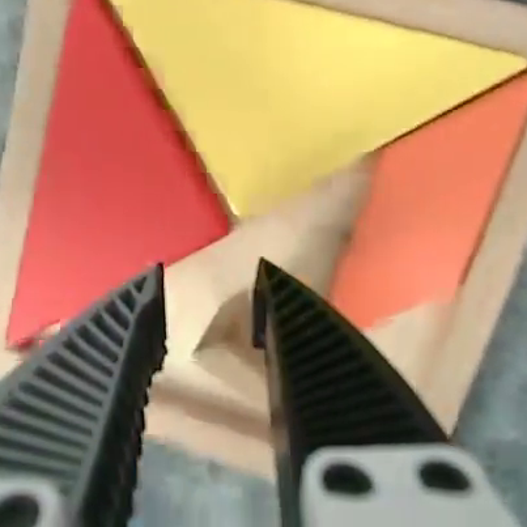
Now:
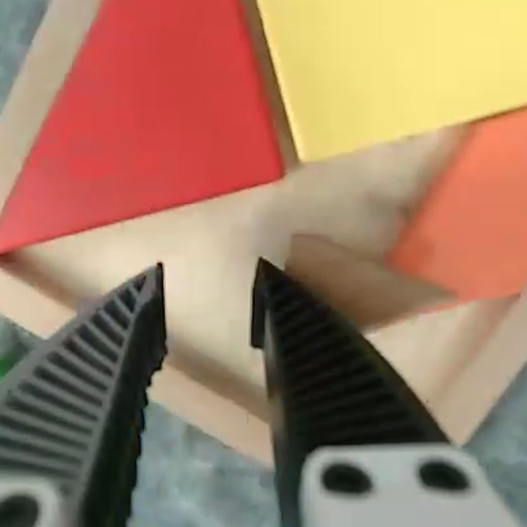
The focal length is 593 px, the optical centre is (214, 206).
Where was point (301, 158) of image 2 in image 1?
[236, 213]
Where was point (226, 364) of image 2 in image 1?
[227, 400]
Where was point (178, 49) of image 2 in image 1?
[115, 149]
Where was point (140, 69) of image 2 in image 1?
[89, 172]
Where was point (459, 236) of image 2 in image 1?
[391, 250]
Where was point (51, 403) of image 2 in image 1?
on the gripper
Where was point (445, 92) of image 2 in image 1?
[344, 132]
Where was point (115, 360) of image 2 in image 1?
on the gripper
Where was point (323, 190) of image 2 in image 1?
[266, 236]
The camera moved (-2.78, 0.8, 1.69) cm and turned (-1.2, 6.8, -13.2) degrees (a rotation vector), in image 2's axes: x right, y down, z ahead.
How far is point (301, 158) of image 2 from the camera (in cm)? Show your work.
In image 1: (236, 213)
Lens distortion: small
Corrected for the turn = (236, 213) rotated by (1.2, -6.8, 13.2) degrees = (165, 197)
Shift in x = 165 − 301 = -136 px
Pixels from centre = 165 − 214 = -49 px
Depth = (focal length × move right − pixels from centre × move ahead) ÷ shift = (593 × (-2.78) − (-49) × 1.69) ÷ (-136) = (-1648.54 − (-82.81)) ÷ (-136) = -1565.73 ÷ (-136) = 11.5 cm
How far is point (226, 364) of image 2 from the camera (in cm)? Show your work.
In image 1: (227, 400)
Lens distortion: small
Corrected for the turn = (227, 400) rotated by (1.2, -6.8, 13.2) degrees = (114, 378)
Shift in x = 114 − 226 = -112 px
Pixels from centre = 114 − 214 = -100 px
Depth = (focal length × move right − pixels from centre × move ahead) ÷ shift = (593 × (-2.78) − (-100) × 1.69) ÷ (-112) = (-1648.54 − (-169)) ÷ (-112) = -1479.54 ÷ (-112) = 13.2 cm
